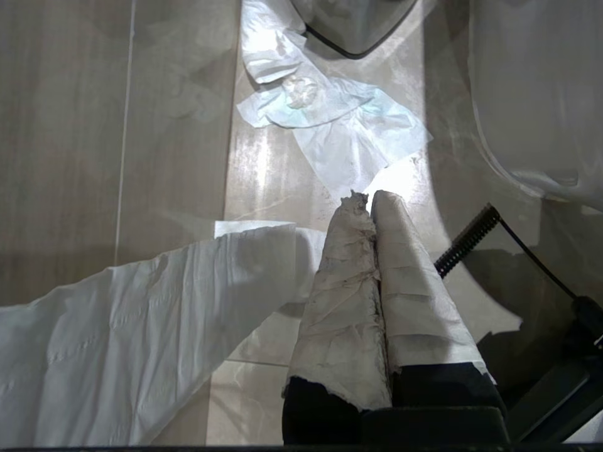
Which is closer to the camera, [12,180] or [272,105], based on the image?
[12,180]

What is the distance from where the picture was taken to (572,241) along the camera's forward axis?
0.563 meters

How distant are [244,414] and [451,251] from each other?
383 millimetres

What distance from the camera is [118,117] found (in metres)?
0.312

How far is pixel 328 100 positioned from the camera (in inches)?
22.43

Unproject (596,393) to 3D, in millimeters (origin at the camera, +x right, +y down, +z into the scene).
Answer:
(249, 142, 333)

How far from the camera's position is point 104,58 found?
0.288 meters

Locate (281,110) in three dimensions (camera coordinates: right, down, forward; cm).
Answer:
(-2.6, -16.0, 58.2)

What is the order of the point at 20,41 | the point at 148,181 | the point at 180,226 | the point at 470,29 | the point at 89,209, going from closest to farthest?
the point at 20,41
the point at 89,209
the point at 148,181
the point at 180,226
the point at 470,29

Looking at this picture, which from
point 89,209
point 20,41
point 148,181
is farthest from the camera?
point 148,181

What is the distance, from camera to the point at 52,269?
0.864ft

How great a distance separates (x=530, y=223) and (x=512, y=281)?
0.086 metres

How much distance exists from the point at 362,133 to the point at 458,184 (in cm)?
15.2

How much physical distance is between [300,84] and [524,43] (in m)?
0.272

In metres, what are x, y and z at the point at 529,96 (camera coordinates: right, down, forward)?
(0.250, -0.142, 0.440)

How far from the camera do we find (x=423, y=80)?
56.7cm

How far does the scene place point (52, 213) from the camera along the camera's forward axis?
0.257 m

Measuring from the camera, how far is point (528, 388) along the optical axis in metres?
0.553

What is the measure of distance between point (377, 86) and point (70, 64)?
1.347 feet

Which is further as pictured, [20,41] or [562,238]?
[562,238]

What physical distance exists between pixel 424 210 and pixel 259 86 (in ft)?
0.938

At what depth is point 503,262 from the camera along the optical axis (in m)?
0.570
